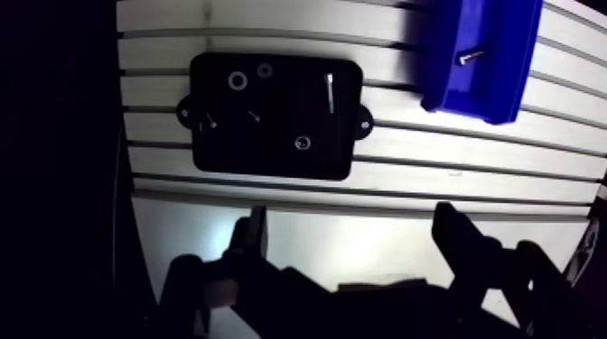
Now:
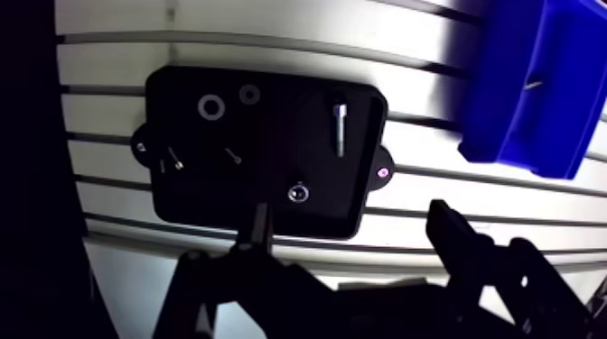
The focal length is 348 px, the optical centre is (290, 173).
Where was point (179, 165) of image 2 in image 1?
[213, 124]
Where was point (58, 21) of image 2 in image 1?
[119, 20]
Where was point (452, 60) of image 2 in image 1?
[410, 39]
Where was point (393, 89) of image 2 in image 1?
[368, 63]
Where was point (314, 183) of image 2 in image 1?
[314, 134]
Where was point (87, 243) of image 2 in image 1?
[133, 198]
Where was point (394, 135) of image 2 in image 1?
[371, 97]
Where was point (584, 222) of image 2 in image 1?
[550, 173]
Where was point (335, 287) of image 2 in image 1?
[336, 224]
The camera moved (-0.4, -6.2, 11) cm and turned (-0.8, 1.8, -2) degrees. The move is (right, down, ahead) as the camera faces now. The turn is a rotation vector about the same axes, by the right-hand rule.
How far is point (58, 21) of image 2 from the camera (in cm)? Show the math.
Same point in image 1: (119, 20)
Lens distortion: too large to triangulate
Depth by eye ≈ 24.6 cm
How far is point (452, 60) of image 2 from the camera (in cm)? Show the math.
Same point in image 1: (410, 39)
Lens distortion: too large to triangulate
Depth by eye ≈ 26.5 cm
